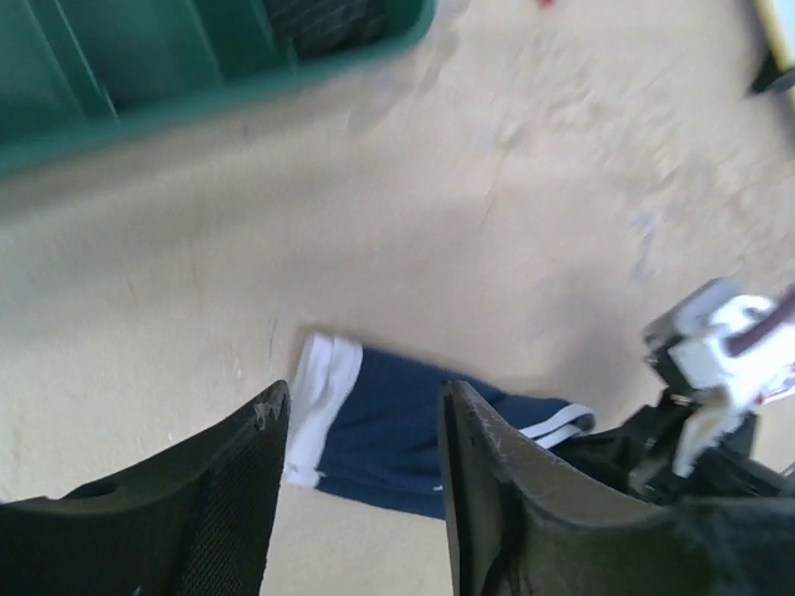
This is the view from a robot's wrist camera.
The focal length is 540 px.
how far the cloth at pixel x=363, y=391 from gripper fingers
14.2 cm
